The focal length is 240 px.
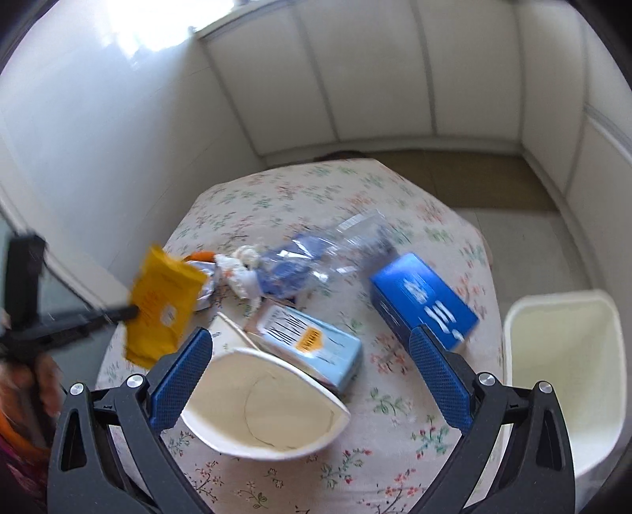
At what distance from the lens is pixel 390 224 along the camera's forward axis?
32.6 cm

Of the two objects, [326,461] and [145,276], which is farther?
[145,276]

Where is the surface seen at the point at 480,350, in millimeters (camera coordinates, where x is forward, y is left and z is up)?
(185, -165, -88)

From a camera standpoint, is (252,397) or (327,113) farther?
(327,113)

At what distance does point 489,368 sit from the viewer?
0.558 feet

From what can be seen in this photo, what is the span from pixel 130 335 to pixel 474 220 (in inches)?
31.22

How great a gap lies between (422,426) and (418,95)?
0.94 metres

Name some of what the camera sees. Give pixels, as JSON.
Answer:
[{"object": "white bin", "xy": [561, 379]}]

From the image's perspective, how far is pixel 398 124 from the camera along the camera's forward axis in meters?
0.79

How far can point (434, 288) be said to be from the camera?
204 mm

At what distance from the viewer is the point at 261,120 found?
90.0 centimetres

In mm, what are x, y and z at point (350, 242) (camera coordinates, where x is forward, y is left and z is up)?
(262, -42, 20)

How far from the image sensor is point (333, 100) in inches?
30.41

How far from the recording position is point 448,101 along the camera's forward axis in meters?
0.64

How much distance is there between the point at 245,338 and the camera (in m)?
0.22

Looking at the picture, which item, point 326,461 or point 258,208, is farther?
point 258,208

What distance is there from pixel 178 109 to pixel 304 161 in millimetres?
614

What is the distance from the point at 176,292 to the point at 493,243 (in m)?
0.70
